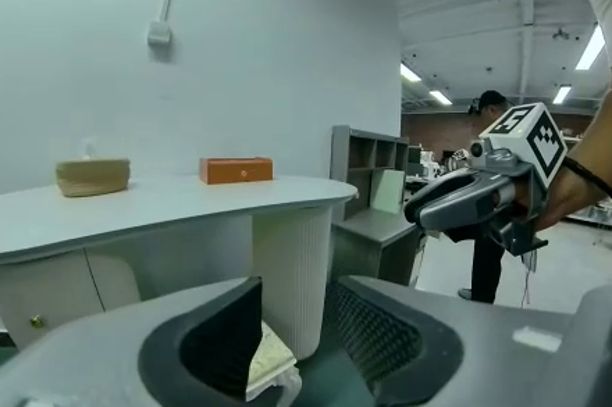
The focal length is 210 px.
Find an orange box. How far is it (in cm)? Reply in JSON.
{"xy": [217, 171], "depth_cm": 66.9}
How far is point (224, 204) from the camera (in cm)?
45.3
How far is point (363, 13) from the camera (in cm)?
138.0
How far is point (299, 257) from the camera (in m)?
0.652
